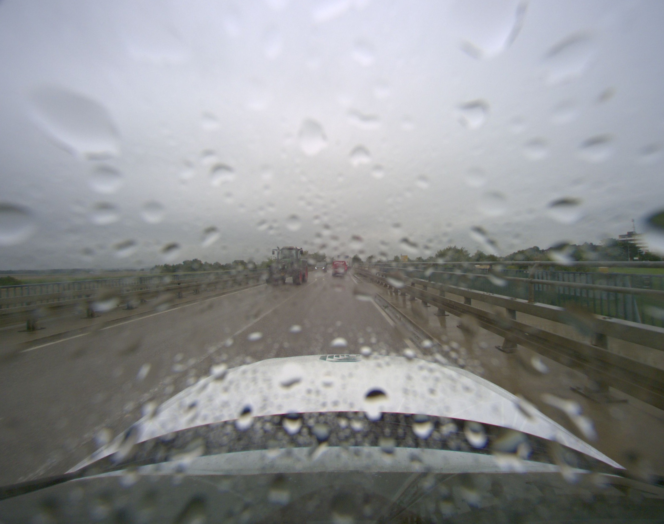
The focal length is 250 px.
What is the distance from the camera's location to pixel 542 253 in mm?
51288

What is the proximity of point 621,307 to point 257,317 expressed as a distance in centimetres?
782

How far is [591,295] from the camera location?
17.0 ft

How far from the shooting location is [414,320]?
6056mm

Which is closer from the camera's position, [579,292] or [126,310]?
[579,292]

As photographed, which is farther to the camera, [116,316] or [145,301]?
[145,301]

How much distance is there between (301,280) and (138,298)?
1118 cm

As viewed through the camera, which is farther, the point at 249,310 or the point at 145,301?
the point at 145,301

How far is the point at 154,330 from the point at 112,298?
334 centimetres

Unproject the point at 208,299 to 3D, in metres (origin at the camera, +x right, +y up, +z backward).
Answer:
(-5.61, -1.69, -10.92)

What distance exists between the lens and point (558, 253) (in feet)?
161

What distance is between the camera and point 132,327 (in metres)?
6.01

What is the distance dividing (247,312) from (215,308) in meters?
1.83

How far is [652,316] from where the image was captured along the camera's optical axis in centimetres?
416

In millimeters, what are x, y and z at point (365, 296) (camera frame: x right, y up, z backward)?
(1248, -1557, -10836)

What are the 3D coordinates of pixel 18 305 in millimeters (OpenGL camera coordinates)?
(-7909, -1097, -6167)

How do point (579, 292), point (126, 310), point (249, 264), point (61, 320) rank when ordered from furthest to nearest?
point (249, 264) > point (126, 310) > point (61, 320) > point (579, 292)

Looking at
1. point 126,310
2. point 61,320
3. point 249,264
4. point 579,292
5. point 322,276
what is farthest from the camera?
point 249,264

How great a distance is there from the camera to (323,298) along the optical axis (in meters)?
10.5

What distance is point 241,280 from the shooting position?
1738 centimetres

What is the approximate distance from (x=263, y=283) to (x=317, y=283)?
178 inches

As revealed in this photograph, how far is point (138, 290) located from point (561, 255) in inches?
2567

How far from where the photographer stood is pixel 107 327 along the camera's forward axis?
605 centimetres
